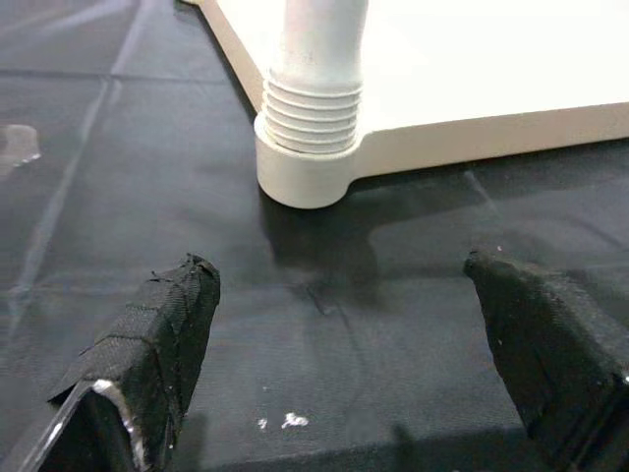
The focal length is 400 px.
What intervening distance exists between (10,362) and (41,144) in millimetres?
135

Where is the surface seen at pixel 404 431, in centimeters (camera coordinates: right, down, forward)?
(3.0, 6.8, 13.8)

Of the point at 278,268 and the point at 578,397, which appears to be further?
the point at 278,268

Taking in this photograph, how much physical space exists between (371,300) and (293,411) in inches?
2.31

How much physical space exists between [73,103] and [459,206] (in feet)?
0.813

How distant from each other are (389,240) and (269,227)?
0.060 m

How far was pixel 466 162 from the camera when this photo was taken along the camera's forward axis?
256 millimetres

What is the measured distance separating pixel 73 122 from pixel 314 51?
0.548 ft

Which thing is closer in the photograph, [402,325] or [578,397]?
[578,397]

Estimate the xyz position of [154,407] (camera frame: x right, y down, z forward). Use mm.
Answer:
(-28, 29, 68)

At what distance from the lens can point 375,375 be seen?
0.151 m

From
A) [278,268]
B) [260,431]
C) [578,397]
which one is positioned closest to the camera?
[578,397]

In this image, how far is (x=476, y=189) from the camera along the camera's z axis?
24.0cm

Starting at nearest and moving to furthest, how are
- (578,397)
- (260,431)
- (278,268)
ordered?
1. (578,397)
2. (260,431)
3. (278,268)

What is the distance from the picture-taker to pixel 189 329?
0.080 m

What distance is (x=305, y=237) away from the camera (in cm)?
19.4

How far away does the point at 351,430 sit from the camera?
136 mm

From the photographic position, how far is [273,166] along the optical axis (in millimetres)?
192

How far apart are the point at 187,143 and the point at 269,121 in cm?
7.7

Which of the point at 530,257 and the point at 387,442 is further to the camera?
the point at 530,257

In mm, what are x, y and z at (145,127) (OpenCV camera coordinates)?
(-105, -67, 244)

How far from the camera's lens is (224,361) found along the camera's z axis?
146 mm

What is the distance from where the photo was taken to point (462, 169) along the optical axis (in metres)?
0.251
